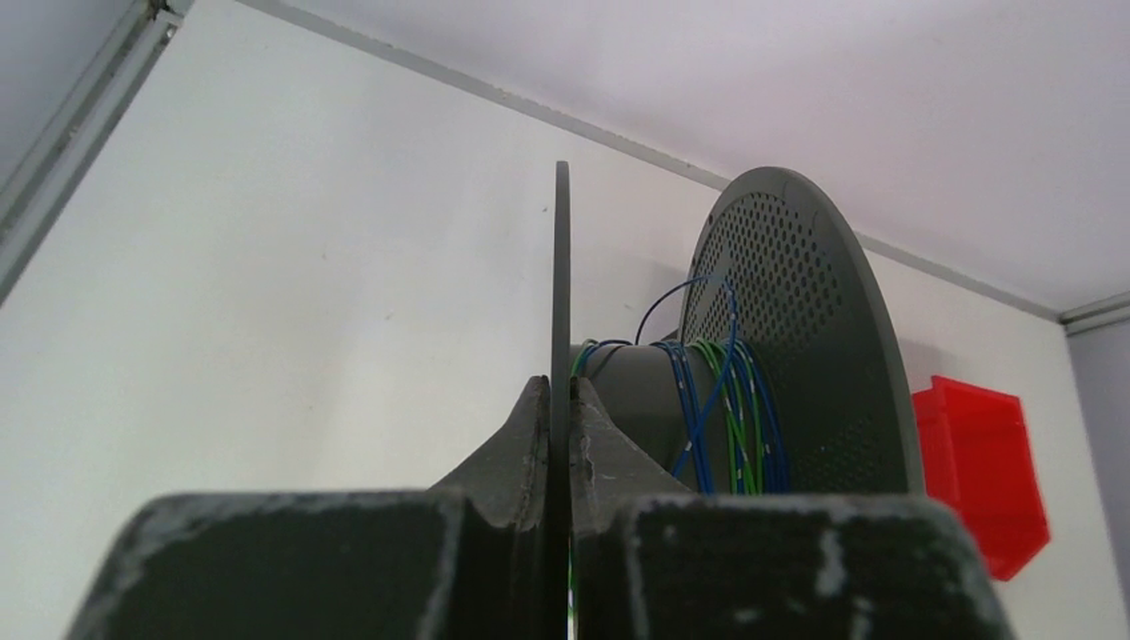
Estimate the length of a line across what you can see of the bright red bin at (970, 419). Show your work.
True size ~ 19.9 cm
Opposite edges: (959, 382), (1003, 579)
Size in the image = sqrt((1003 - 959)**2 + (579 - 382)**2) = 202 px
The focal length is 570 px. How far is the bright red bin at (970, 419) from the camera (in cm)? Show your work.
Depth = focal length * true size / size in the image = 570 * 19.9 / 202 = 56.2 cm
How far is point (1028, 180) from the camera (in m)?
0.605
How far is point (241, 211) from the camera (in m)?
0.459
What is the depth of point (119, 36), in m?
0.491
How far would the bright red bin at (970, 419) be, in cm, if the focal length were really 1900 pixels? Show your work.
Depth = focal length * true size / size in the image = 1900 * 19.9 / 202 = 187.2 cm
